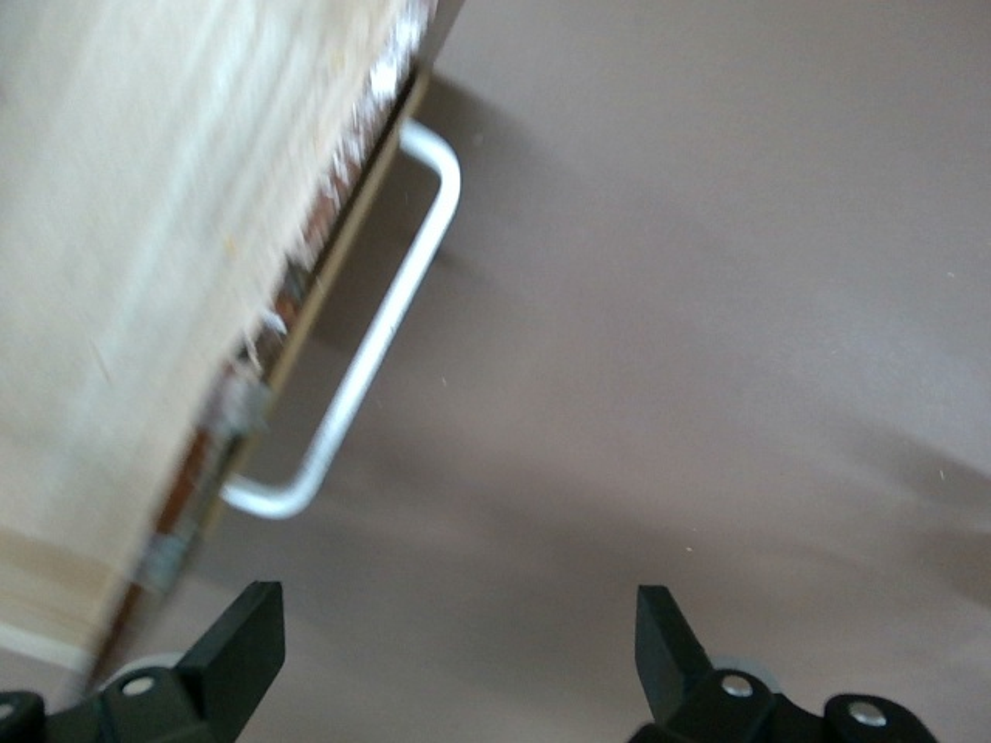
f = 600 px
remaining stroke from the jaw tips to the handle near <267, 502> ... 0.084 metres
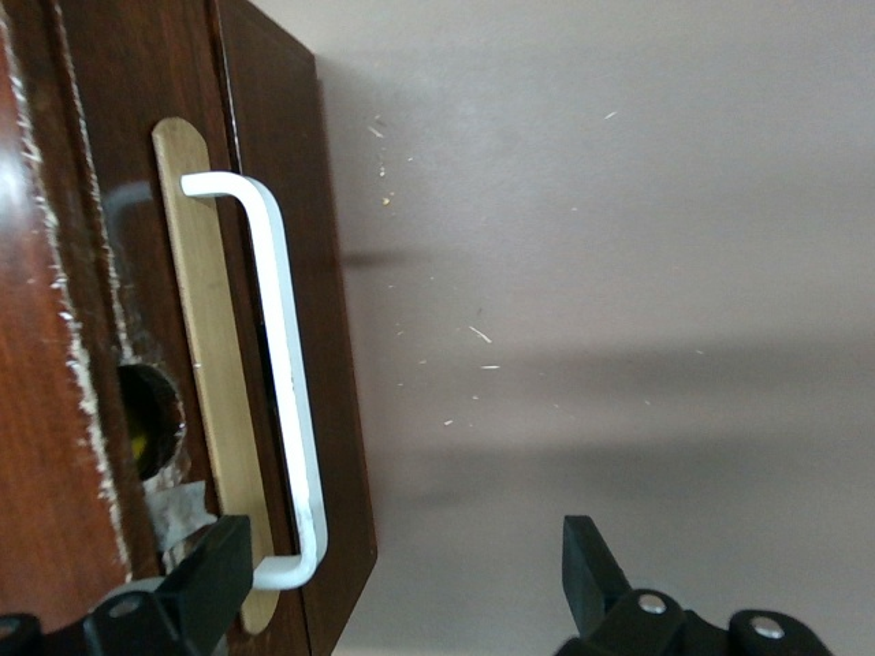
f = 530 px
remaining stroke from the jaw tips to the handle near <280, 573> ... 0.047 metres
